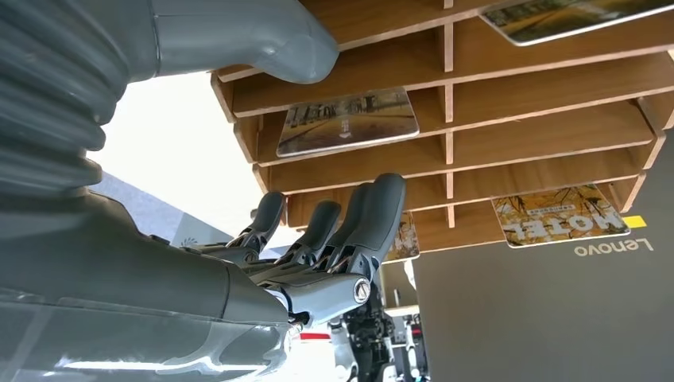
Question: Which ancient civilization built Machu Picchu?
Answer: Machu Picchu was built by the Inca.

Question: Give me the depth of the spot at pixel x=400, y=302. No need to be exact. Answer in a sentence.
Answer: The camera is 99 in from the spot at pixel x=400, y=302.

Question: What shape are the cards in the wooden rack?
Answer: Rectangular with rounded corners

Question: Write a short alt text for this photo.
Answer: A grey robotic hand is held out near a wooden rack with picture cards in it.

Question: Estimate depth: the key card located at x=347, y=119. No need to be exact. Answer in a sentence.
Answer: It's roughly 6 in from the lens.

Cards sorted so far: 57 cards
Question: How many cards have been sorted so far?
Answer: 57 cards

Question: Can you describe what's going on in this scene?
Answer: A grey robotic hand and wrist fill the left side of the view, next to a wooden shelf divided into compartments. A few cards with printed pictures sit in the shelf. Bright light comes in on the left, and more equipment can be seen in the background.

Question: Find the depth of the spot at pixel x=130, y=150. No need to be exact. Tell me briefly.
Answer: 13 in or so.

